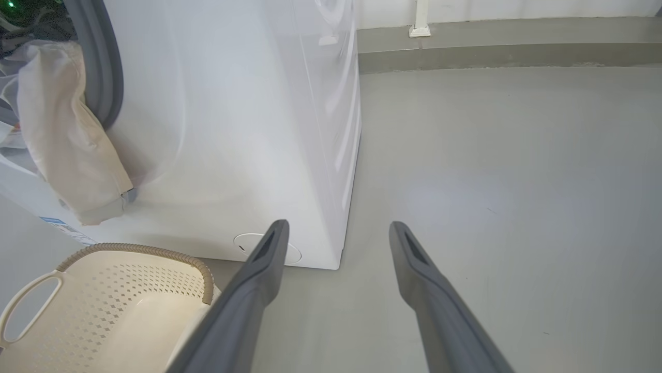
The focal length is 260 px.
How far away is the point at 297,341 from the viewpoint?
14.47 inches

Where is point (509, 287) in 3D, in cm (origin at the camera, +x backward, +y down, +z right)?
(-36.2, 14.9, 26.2)

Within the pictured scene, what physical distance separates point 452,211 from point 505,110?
35.8 centimetres

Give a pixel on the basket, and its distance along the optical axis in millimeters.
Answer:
(148,273), 399 millimeters

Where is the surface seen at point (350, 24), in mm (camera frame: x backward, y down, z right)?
(-396, -257, 32)

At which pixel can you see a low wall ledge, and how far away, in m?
(517, 52), 0.719 m

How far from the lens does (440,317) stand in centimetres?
6.2

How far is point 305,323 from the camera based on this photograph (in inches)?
15.02

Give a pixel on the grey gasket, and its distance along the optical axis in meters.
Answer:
(101, 68), 0.201 meters

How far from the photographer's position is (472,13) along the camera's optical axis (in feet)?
2.758

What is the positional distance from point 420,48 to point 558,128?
1.435ft

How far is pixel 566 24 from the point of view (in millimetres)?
747

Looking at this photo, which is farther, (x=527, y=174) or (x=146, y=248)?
(x=527, y=174)

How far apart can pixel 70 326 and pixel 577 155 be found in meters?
0.961

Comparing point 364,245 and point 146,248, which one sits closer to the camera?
point 146,248

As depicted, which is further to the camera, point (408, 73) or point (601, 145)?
point (408, 73)

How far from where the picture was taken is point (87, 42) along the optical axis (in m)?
0.183

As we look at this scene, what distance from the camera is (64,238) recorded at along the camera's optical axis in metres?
0.562

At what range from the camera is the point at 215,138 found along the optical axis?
218 mm

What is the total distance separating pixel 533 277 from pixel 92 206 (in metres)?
0.579
